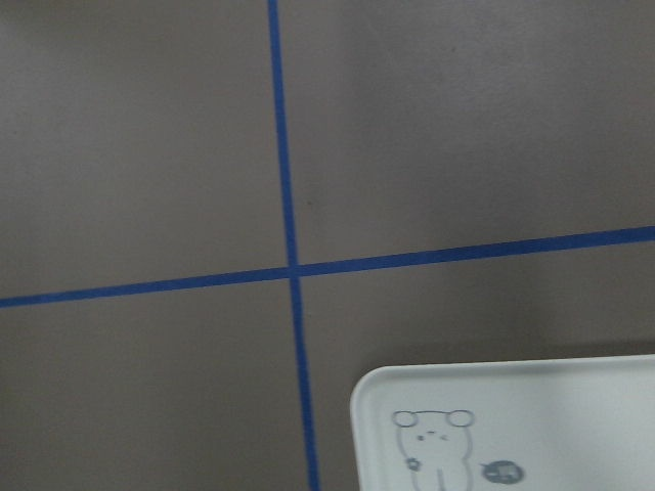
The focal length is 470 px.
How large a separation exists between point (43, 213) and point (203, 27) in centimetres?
25.0

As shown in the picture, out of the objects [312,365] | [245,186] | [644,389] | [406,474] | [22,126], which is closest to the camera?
[644,389]

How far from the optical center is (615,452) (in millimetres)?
319

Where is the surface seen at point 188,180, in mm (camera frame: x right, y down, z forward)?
(-130, -59, 441)

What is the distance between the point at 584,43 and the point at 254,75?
27.3cm

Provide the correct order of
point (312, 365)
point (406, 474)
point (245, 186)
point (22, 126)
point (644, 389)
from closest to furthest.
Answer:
point (644, 389), point (406, 474), point (312, 365), point (245, 186), point (22, 126)

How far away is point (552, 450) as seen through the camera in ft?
1.08

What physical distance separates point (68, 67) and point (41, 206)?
0.15 m

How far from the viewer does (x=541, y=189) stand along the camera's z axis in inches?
13.89

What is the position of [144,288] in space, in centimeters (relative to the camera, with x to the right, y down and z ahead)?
(-17.1, 4.2, 44.2)

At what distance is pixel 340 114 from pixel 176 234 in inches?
7.33

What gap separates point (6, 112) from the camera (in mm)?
516

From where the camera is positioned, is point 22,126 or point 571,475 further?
point 22,126

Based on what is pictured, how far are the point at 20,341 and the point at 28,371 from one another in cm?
3.2

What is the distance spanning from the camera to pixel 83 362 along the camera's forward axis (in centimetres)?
45.4

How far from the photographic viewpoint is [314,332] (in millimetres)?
391

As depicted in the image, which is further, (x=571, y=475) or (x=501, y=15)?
(x=501, y=15)

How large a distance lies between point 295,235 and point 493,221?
161 millimetres

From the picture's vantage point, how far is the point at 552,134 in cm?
35.5

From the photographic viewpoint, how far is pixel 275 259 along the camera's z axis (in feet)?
1.34

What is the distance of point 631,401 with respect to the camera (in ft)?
1.05

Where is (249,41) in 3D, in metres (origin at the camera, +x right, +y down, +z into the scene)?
(-0.073, -0.188, 0.438)
